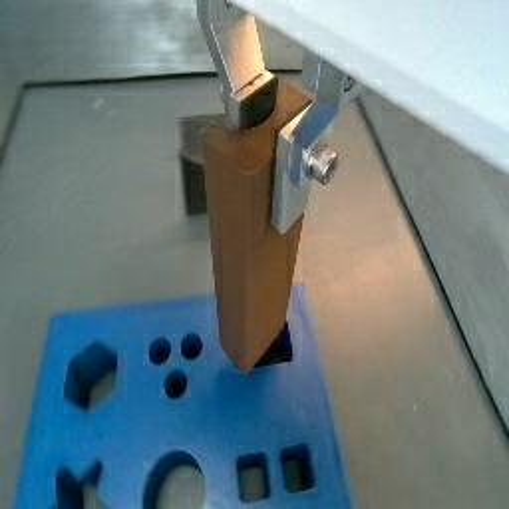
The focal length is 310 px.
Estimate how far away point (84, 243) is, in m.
0.367
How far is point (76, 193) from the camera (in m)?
0.401
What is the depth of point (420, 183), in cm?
40.8
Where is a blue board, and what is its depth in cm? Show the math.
Position in the image: (175, 398)
Endpoints: (36, 396), (325, 396)
Size in pixels = 325 − 36 = 289 px
Physical size ≈ 22.7 cm
Depth = focal length × physical size / size in pixels = 310 × 22.7 / 289 = 24.3 cm
